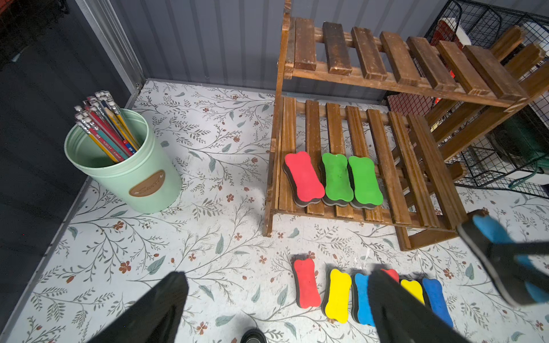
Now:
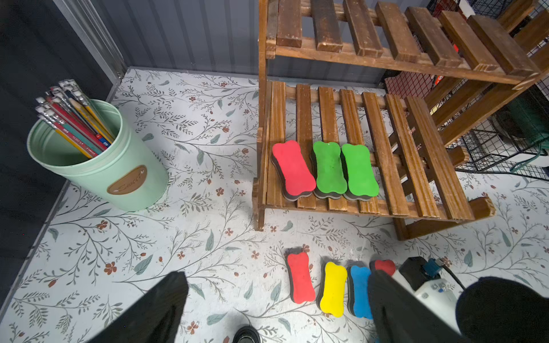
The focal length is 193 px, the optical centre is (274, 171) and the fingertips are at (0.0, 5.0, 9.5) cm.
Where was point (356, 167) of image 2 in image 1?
[362, 177]
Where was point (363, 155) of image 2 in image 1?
[368, 167]
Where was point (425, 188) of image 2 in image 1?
[426, 199]
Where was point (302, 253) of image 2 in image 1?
[308, 260]
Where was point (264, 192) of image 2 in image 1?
[276, 198]
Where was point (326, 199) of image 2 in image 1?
[333, 206]
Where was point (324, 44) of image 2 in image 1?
[336, 68]
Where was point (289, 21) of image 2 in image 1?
[305, 47]
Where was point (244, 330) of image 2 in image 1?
[252, 332]
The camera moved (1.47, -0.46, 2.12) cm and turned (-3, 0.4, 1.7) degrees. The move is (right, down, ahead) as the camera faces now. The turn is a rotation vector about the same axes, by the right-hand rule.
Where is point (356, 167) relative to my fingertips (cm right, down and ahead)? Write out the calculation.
Match in image 1: (362, 177)
Lens distortion: small
With the camera's turn undone = (362, 177) rotated by (3, -0.4, -1.7) degrees = (360, 164)
Parallax in x = 360 - 356 = 4 px, too small to triangulate
Depth ≈ 24.5 cm
Right of the camera = (x - centre x) × depth / focal length = (356 - 274) × 24.5 / 193 = 10.4 cm
Down from the camera = (y - centre y) × depth / focal length = (167 - 171) × 24.5 / 193 = -0.5 cm
Offset = (right, down, depth) - fingertips = (10.4, -0.5, 24.5) - (0.0, 5.0, 9.5) = (10.4, -5.5, 15.0) cm
Would the fingertips close on that exact spot? no
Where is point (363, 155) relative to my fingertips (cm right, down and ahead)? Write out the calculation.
Match in image 1: (368, 167)
Lens distortion: small
With the camera's turn undone = (368, 167) rotated by (3, -0.4, -1.7) degrees = (366, 154)
Parallax in x = 366 - 363 = 3 px, too small to triangulate
Depth ≈ 25.5 cm
Right of the camera = (x - centre x) × depth / focal length = (363 - 274) × 25.5 / 193 = 11.8 cm
Down from the camera = (y - centre y) × depth / focal length = (155 - 171) × 25.5 / 193 = -2.1 cm
Offset = (right, down, depth) - fingertips = (11.8, -2.1, 25.5) - (0.0, 5.0, 9.5) = (11.8, -7.1, 16.0) cm
Would the fingertips close on that exact spot? no
